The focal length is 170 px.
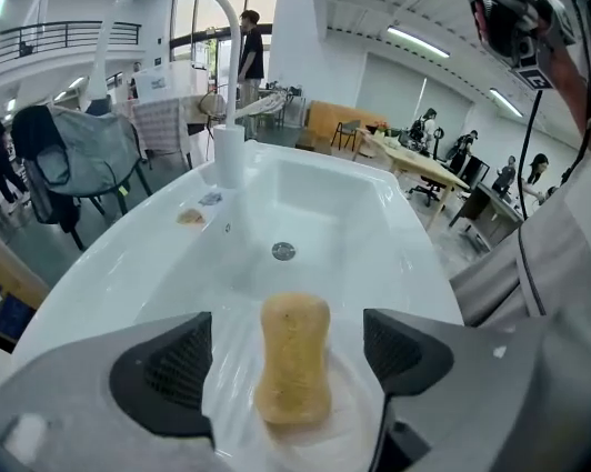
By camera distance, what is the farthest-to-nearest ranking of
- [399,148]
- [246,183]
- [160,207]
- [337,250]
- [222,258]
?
[399,148] > [337,250] > [246,183] > [222,258] > [160,207]

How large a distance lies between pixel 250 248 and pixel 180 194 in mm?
205

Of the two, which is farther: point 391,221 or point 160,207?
point 391,221

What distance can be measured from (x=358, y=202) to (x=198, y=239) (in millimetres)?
422

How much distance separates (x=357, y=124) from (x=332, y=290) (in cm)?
412.8

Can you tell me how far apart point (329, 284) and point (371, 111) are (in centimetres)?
518.8

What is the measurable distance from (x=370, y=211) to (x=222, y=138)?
36.2cm

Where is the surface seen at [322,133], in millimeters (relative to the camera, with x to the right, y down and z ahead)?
(762, -2783, 4114)

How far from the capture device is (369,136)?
159.2 centimetres

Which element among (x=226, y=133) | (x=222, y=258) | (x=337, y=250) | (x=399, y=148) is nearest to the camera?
(x=226, y=133)

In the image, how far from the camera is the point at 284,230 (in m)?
0.485

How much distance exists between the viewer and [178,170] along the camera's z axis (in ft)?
4.461

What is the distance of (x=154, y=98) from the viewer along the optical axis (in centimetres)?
85.2

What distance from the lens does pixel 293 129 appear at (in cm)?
385.4

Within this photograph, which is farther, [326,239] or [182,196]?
[326,239]

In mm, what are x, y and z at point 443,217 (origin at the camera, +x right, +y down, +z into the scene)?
(2588, -312, 2388)

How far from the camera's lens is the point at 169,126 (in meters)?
0.968

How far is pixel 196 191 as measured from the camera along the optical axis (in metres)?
0.277

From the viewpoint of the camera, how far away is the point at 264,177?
16.82 inches

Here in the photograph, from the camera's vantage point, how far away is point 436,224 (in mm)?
2176

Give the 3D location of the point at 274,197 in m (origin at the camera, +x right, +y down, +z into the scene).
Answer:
(-0.065, -0.124, 0.519)

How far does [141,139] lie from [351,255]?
1.923 metres

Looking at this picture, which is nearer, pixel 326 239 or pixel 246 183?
pixel 246 183
